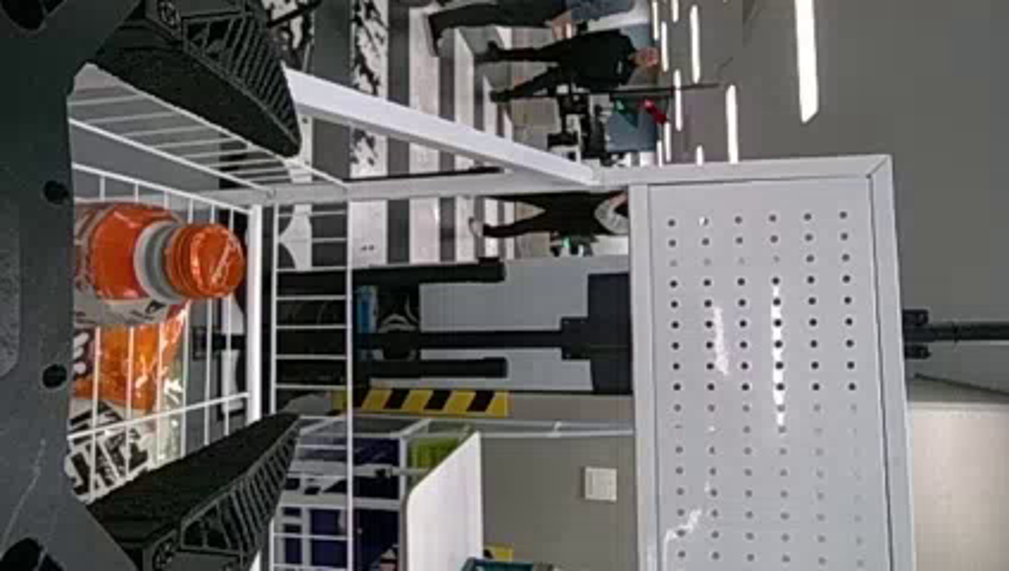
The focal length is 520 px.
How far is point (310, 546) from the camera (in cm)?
168.3
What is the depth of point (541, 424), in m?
2.066
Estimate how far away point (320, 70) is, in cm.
221.5
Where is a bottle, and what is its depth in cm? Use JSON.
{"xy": [155, 262], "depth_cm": 24.4}
